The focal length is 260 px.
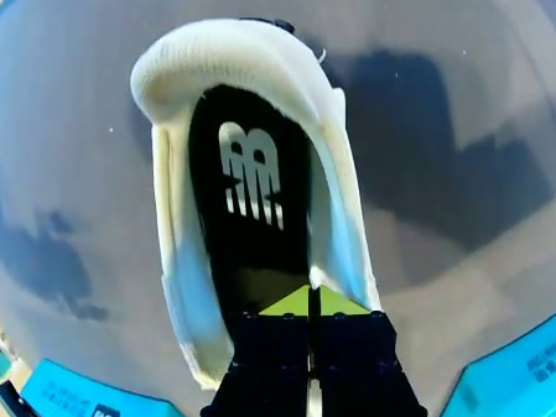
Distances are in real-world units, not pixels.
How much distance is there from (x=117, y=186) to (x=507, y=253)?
0.35 meters

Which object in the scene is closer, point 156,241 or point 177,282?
point 177,282

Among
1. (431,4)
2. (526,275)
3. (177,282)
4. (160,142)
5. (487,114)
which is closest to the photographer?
(160,142)

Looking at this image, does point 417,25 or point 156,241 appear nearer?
point 417,25

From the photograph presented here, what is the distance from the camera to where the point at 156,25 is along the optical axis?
14.0cm

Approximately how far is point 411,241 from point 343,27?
16.2 cm

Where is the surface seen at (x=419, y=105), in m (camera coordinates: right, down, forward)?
(0.094, -0.069, 0.148)

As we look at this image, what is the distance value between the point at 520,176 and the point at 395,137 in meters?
0.14

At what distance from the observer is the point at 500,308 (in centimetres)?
20.2

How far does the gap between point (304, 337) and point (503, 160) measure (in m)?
0.21

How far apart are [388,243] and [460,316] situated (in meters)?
0.14

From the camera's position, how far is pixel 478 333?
0.699 feet

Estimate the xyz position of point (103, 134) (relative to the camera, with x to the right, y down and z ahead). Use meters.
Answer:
(-0.140, -0.053, 0.167)

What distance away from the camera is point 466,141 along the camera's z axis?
15.2 cm

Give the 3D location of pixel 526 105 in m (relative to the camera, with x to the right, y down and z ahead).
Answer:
(0.213, -0.086, 0.135)

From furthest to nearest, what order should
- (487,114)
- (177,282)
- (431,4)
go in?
(487,114), (431,4), (177,282)

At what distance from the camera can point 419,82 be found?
14.3 centimetres

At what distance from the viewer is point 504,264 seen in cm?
18.3

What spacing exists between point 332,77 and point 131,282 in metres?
0.23

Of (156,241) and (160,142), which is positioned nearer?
(160,142)

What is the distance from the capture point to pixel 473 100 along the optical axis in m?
0.14

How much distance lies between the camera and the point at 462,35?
0.13 metres

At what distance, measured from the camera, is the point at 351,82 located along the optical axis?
0.483 ft
